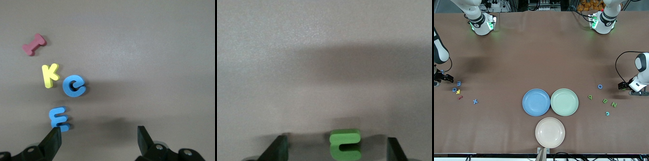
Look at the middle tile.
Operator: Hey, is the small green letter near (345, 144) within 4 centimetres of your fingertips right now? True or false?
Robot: true
